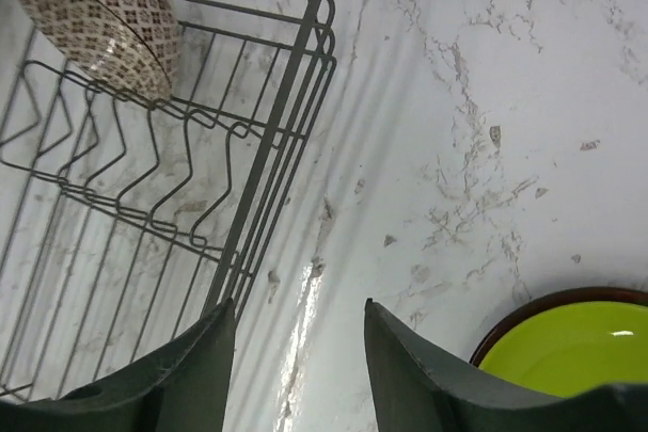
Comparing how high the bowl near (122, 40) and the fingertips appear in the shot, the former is higher.
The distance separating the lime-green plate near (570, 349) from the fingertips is 192 millimeters.
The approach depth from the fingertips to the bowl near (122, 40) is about 194 millimeters.
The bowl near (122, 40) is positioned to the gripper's left.
